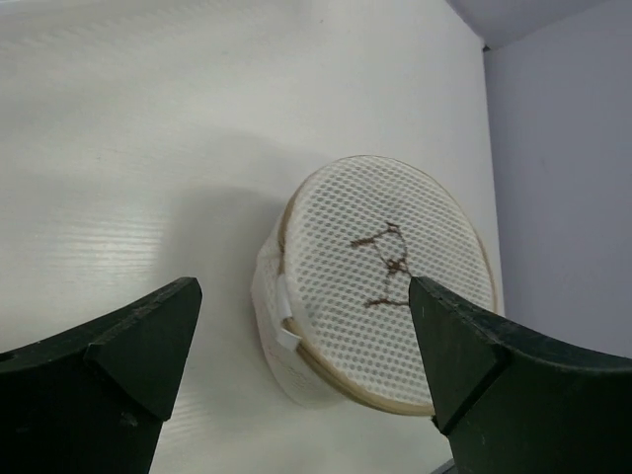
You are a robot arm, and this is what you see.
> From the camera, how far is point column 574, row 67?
68.4 cm
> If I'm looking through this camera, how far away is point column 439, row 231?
24.9 cm
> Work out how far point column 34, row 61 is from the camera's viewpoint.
21.4 cm
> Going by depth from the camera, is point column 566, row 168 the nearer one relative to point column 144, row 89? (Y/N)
N
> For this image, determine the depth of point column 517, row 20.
71.2 cm
